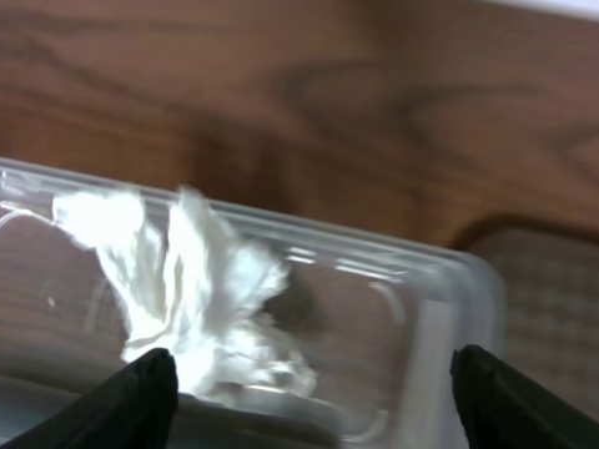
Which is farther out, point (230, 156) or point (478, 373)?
point (230, 156)
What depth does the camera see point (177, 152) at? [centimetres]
28.5
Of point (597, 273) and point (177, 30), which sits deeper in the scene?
point (177, 30)
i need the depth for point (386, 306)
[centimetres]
26.0
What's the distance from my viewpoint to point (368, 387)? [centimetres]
25.3
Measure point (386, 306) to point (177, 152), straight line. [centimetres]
17.6
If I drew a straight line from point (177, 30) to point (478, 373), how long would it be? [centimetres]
30.5
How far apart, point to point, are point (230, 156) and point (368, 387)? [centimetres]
17.8
